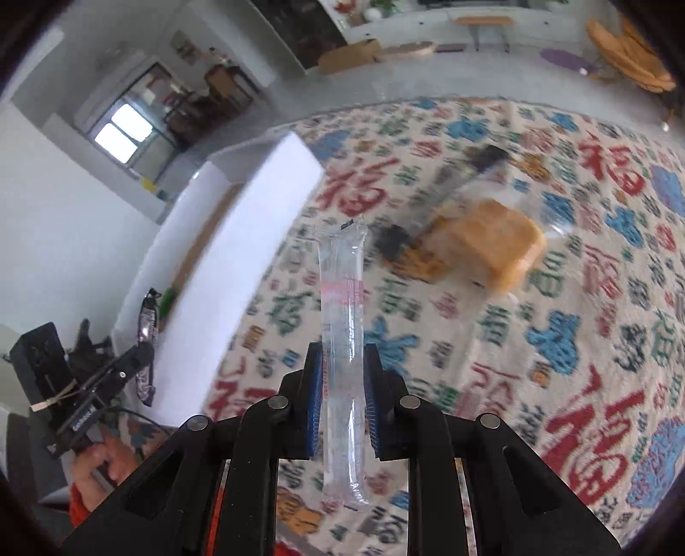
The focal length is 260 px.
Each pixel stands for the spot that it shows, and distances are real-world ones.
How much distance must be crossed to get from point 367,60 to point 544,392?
2.84 metres

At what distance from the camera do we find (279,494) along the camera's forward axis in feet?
0.73

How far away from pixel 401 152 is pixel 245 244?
10.54 inches

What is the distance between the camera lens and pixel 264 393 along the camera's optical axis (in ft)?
0.97

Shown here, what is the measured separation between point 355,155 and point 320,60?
2.71m

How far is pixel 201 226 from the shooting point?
55.8 centimetres

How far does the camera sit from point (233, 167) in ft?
1.66

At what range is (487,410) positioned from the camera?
0.591ft

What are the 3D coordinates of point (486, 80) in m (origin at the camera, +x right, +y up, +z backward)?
(0.951, 1.313, -1.123)

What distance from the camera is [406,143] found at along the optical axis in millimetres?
367

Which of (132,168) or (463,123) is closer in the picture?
(463,123)

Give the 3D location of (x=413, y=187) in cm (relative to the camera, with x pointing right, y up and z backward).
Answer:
(9.8, 12.6, -32.2)

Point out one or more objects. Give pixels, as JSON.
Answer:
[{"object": "clear tube", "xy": [343, 342]}]

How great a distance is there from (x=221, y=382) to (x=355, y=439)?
304mm

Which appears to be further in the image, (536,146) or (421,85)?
(421,85)

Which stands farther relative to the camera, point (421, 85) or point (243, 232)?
point (421, 85)

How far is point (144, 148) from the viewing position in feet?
11.50

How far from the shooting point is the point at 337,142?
0.46 meters
